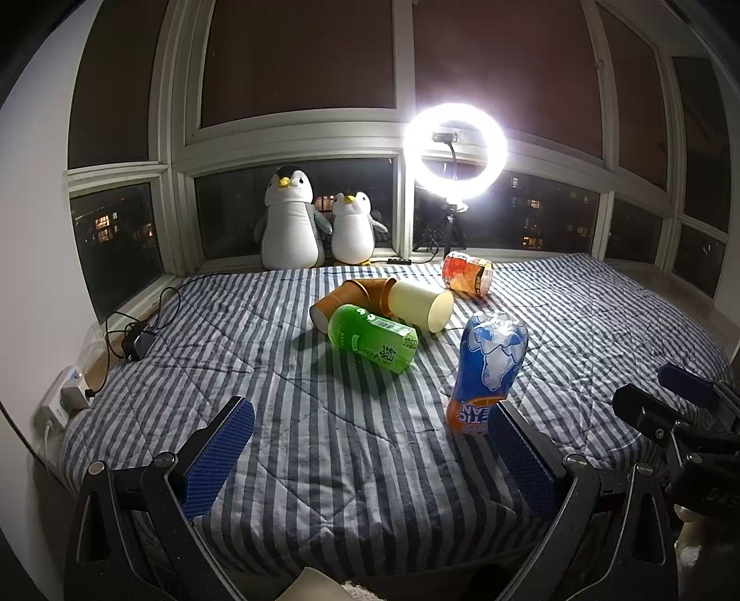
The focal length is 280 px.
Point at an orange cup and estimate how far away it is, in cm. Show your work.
Pixel: (467, 273)
Endpoints: (461, 293), (472, 256)
Span in pixels = √((472 - 461)² + (293 - 256)²) = 39 px
Real span ≈ 8.3 cm
Depth = focal length · real span / span in pixels = 280 · 8.3 / 39 = 59.6 cm
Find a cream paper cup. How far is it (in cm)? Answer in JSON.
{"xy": [421, 304], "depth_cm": 44.9}
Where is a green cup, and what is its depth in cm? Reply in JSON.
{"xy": [372, 337], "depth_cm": 37.4}
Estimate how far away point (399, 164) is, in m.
0.743
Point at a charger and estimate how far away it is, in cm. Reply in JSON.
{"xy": [137, 342], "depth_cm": 37.9}
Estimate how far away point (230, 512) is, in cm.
19.3
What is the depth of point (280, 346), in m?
0.430
